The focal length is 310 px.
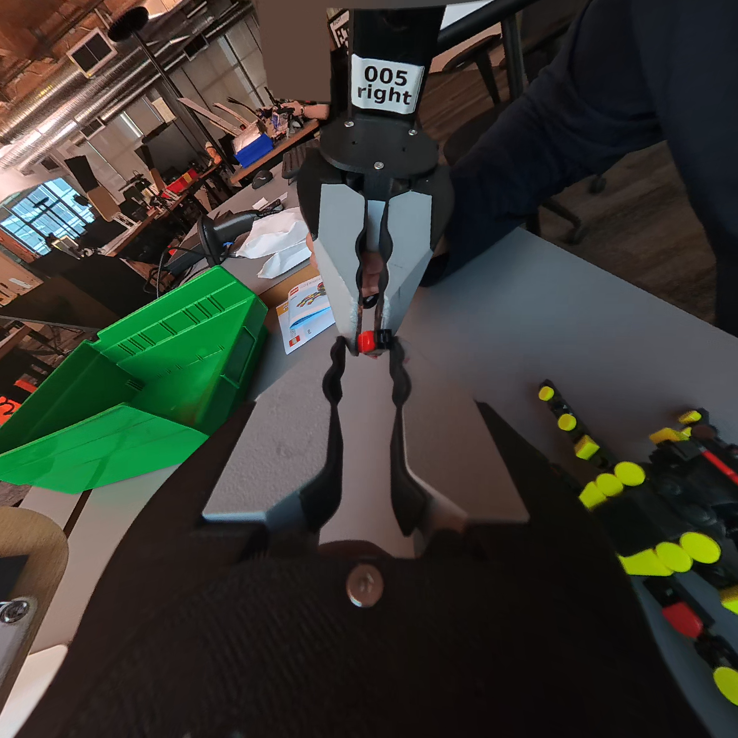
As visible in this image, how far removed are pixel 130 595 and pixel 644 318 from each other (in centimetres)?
26.9

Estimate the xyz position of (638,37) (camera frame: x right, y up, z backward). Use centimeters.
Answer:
(16.1, 19.9, -18.6)

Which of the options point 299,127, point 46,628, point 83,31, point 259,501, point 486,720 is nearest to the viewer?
point 486,720

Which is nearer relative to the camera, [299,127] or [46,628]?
[46,628]

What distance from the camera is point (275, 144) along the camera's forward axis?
2250 mm

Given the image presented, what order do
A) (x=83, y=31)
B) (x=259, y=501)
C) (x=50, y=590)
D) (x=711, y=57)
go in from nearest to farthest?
(x=259, y=501)
(x=711, y=57)
(x=50, y=590)
(x=83, y=31)

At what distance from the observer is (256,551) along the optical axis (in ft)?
0.201

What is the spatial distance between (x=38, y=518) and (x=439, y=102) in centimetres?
487.0

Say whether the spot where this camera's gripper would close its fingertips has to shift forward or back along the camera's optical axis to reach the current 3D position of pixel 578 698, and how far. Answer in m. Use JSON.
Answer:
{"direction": "back", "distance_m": 0.113}

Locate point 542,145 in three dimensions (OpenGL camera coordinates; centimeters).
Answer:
(16.0, 20.6, -28.5)

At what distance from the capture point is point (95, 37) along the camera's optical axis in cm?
422.4

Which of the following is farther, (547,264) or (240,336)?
(240,336)

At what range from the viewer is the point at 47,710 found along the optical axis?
0.135ft

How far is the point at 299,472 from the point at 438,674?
0.044 metres

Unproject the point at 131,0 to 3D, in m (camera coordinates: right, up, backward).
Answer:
(-3.376, 5.234, -4.404)

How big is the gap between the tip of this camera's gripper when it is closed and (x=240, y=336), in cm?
24.8

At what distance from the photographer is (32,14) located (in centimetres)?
395.9

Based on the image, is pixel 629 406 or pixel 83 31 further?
pixel 83 31

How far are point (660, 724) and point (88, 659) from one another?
79 mm

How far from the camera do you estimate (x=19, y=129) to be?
473.6 centimetres

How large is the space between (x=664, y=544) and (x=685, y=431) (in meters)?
0.056

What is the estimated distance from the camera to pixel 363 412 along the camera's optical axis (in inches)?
10.09

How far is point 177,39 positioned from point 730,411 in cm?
771.0

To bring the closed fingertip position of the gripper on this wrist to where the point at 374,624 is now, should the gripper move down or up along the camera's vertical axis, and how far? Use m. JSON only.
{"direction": "down", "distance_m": 0.053}

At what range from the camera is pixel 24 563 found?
8.37 inches

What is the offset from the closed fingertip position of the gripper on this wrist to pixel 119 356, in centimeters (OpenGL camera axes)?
(-38.6, 0.4, -32.7)

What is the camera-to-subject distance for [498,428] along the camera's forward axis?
8.5 centimetres
